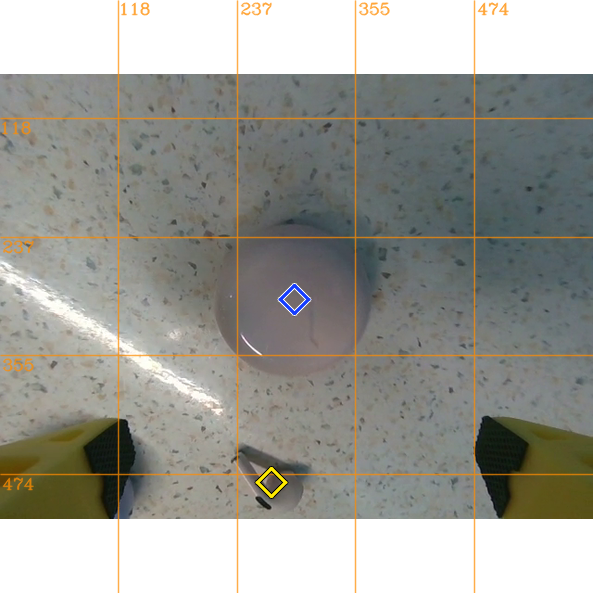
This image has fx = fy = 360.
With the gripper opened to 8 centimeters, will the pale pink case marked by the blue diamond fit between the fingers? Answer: Yes.
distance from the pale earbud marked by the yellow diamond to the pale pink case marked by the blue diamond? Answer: 8.5 centimeters.
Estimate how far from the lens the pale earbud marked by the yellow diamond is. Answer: 14.9 centimeters.
